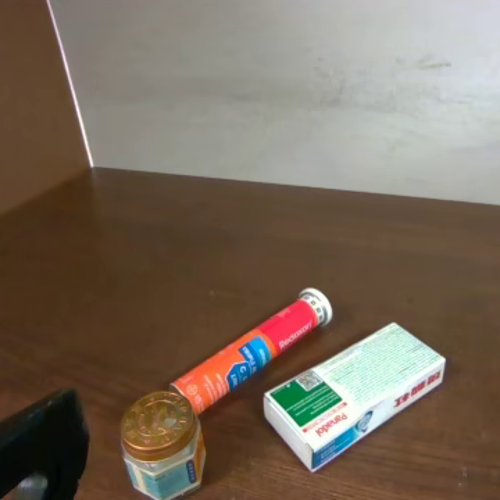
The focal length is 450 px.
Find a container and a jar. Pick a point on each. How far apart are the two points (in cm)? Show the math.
Container: pixel (225, 370), depth ≈ 30.8 cm
Jar: pixel (163, 446), depth ≈ 22.9 cm
Offset in the image plane ≈ 2.6 cm
Depth offset = 30.8 - 22.9 = 7.9 cm
Distance = √(offset in the image plane² + depth offset²) = √(2.6² + 7.9²) = 8.3 cm
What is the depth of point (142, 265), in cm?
47.5
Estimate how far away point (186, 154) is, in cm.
68.8
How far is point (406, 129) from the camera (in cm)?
58.0
